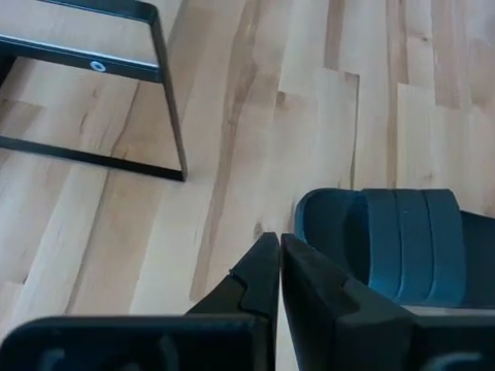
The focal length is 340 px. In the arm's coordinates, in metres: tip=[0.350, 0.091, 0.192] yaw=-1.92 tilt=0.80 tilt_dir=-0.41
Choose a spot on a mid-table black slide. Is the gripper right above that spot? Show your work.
Mid-table black slide: at (437, 256)
Going straight down, the gripper lands at: (249, 308)
Error right in the image ≈ 0.135 m
Error up in the image ≈ 0.030 m
Image right, in the arm's axes = (cos(yaw), sin(yaw)) = (cos(-1.92), sin(-1.92)) = (-0.342, -0.940)
Image up, in the arm's axes = (-sin(yaw), cos(yaw)) = (0.940, -0.342)
Move = error right · image right + error up · image up = 0.135 · (-0.342, -0.940) + 0.030 · (0.940, -0.342) = (-0.018, -0.137) m
New position = tip + move = (0.350, 0.091) + (-0.018, -0.137) = (0.332, -0.046) m
Distance to move = √((-0.018)² + (-0.137)²) = 0.138 m
Lined up (within 0.02 m)? 0.138 ≥ 0.02, so no
